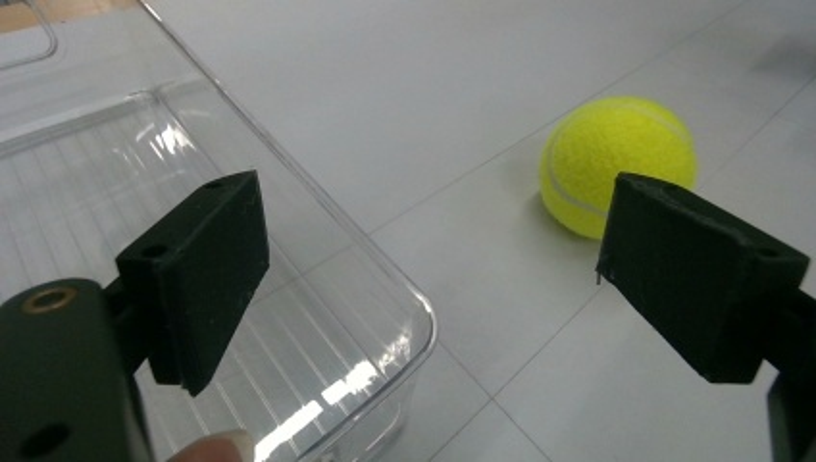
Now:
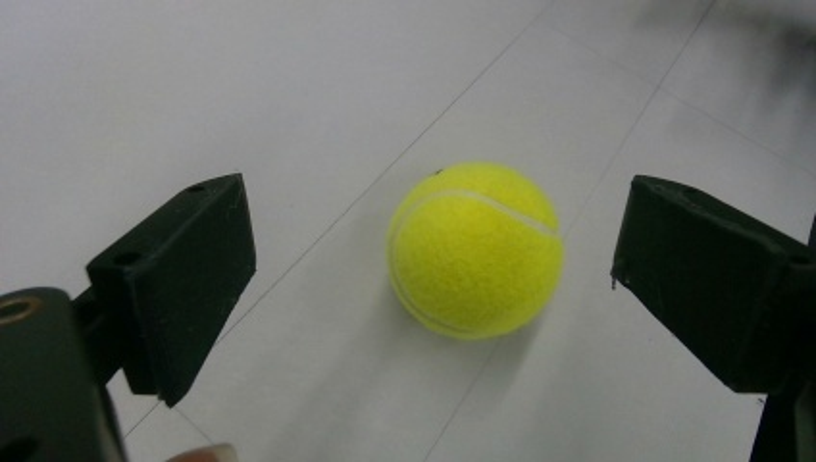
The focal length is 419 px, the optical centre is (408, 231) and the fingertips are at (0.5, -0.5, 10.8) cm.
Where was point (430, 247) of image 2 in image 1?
[589, 137]
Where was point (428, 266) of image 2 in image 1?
[586, 150]
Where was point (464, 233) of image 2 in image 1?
[619, 125]
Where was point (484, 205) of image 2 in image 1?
[635, 110]
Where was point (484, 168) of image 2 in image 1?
[632, 97]
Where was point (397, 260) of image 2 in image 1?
[555, 156]
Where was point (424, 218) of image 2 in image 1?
[585, 120]
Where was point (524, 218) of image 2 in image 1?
[667, 123]
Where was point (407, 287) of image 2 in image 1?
[561, 176]
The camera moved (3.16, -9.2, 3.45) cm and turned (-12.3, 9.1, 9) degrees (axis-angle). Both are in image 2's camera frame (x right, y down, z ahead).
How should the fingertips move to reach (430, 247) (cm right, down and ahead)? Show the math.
Same point in image 1: (589, 137)
Lens distortion: small
Without the rotation = (589, 137) rotated by (12.3, -9.1, -9) degrees = (501, 21)
Parallax in y = 21 - 247 = -226 px
Pixels from centre = 21 - 231 = -210 px
Depth = (focal length · move down - pixels from centre · move ahead) / parallax = (419 · (-9.2) - (-210) · 3.45) / (-226) = (-3854.8 - (-724.5)) / (-226) = -3130.3 / (-226) = 13.9 cm
Right of the camera = (x - centre x) · depth / focal length = (430 - 408) · 13.9 / 419 = 0.7 cm
Down from the camera = (y - centre y) · depth / focal length = (247 - 231) · 13.9 / 419 = 0.5 cm
Offset = (right, down, depth) - fingertips = (0.7, 0.5, 13.9) - (0.5, -0.5, 10.8) = (0.2, 1.0, 3.1) cm
Is that point where the fingertips would close? no
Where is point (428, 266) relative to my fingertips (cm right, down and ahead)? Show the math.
Same point in image 1: (586, 150)
Lens distortion: small
Without the rotation = (586, 150) rotated by (12.3, -9.1, -9) degrees = (500, 35)
Parallax in y = 35 - 266 = -231 px
Pixels from centre = 35 - 231 = -196 px
Depth = (focal length · move down - pixels from centre · move ahead) / parallax = (419 · (-9.2) - (-196) · 3.45) / (-231) = (-3854.8 - (-676.2)) / (-231) = -3178.6 / (-231) = 13.8 cm
Right of the camera = (x - centre x) · depth / focal length = (428 - 408) · 13.8 / 419 = 0.7 cm
Down from the camera = (y - centre y) · depth / focal length = (266 - 231) · 13.8 / 419 = 1.2 cm
Offset = (right, down, depth) - fingertips = (0.7, 1.2, 13.8) - (0.5, -0.5, 10.8) = (0.2, 1.7, 3.0) cm
Is that point where the fingertips would close? no
